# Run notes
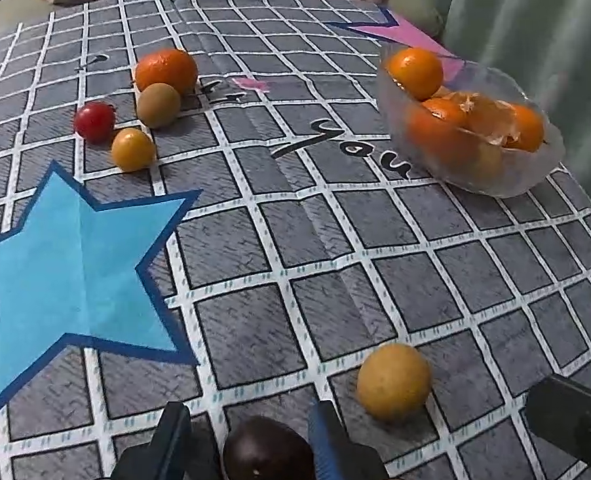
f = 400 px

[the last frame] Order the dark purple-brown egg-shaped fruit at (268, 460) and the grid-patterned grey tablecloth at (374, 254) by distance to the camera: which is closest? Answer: The dark purple-brown egg-shaped fruit.
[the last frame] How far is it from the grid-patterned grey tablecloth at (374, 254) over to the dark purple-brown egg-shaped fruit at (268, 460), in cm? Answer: 10.8 centimeters.
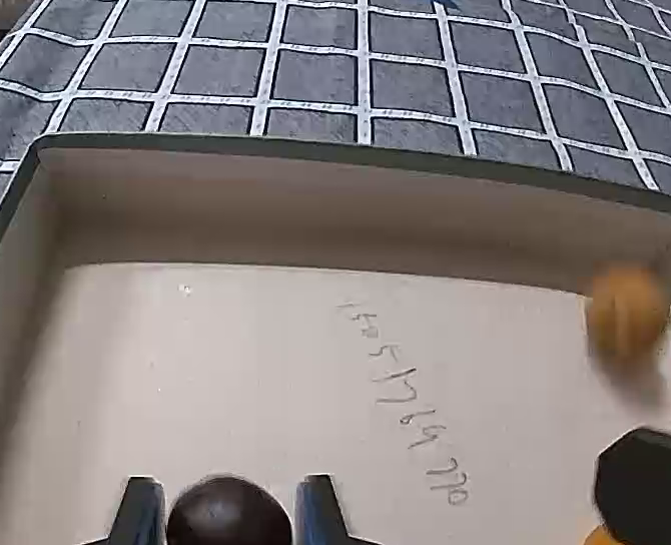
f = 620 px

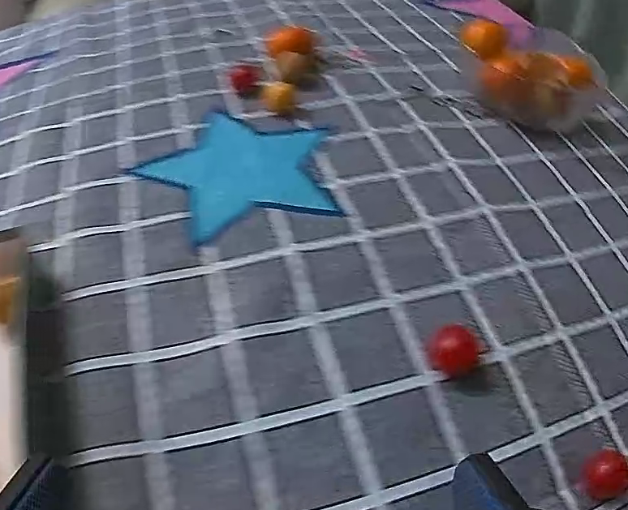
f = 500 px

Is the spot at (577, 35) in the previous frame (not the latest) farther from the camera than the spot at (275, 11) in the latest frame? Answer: No.
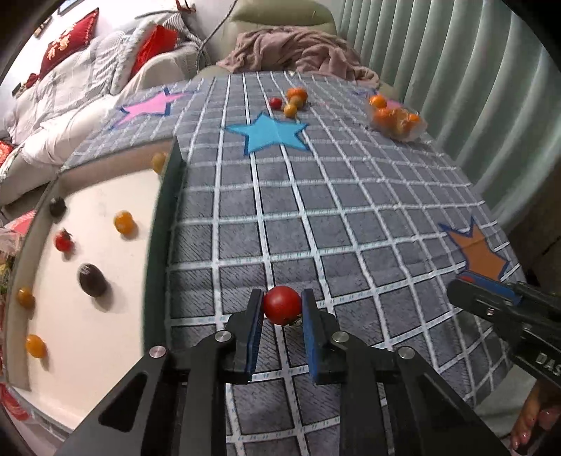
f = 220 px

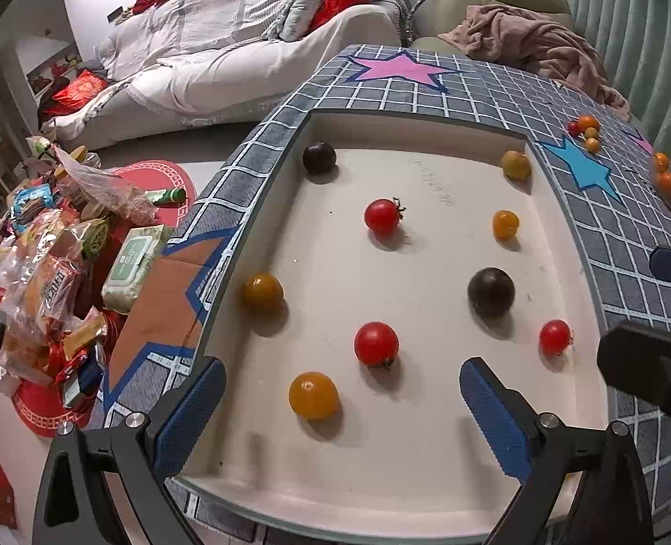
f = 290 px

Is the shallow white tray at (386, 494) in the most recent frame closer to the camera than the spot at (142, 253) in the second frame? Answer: Yes.
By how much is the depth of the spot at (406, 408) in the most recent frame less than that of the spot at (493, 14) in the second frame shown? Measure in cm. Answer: 17.2 centimeters.
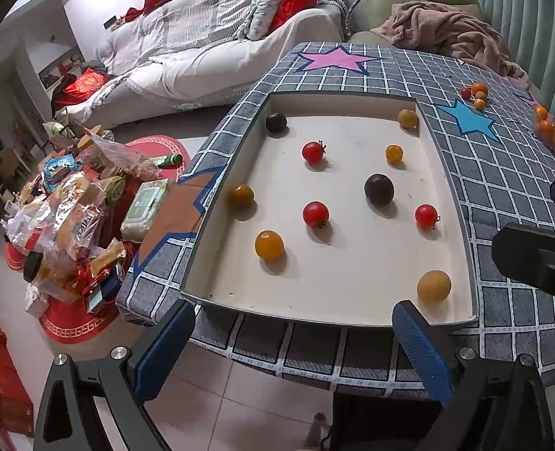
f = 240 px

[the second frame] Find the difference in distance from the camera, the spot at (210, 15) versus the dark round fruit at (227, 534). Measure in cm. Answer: 16.6 centimeters.
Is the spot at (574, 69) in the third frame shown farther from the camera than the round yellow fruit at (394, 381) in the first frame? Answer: Yes.
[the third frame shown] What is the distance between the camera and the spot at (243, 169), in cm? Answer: 29.5 centimeters.
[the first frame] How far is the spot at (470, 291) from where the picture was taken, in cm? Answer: 17.9 centimeters.
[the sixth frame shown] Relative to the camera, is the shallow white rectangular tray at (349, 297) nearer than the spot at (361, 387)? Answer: No.
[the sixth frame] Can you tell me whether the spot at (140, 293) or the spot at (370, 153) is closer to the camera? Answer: The spot at (140, 293).
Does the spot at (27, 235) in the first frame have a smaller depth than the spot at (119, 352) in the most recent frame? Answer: No.
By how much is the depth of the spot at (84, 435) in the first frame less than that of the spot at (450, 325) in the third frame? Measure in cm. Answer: 11.9 centimeters.
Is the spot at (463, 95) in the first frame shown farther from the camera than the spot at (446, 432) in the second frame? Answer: Yes.
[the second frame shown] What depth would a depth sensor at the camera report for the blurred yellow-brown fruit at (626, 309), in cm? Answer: 16.7 centimeters.
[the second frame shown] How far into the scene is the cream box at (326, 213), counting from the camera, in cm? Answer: 18.0 centimeters.
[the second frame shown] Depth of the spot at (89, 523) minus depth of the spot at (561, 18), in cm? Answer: -18.1 centimeters.
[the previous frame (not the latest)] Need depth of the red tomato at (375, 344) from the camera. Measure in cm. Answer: 13.0 centimeters.
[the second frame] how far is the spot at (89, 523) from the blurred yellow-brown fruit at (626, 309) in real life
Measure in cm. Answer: 15.6 centimeters.
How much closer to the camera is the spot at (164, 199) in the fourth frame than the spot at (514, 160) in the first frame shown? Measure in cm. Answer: 2.8 centimeters.
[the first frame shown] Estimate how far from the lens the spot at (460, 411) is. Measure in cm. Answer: 13.8 centimeters.
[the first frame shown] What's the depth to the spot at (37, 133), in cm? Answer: 20.5 centimeters.
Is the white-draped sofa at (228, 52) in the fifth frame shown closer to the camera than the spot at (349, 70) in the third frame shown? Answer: No.
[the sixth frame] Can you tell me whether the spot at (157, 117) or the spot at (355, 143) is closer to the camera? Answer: The spot at (355, 143).
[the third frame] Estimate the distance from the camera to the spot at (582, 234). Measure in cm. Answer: 27.5 centimeters.
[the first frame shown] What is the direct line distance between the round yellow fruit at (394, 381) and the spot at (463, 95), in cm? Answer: 17.3 centimeters.
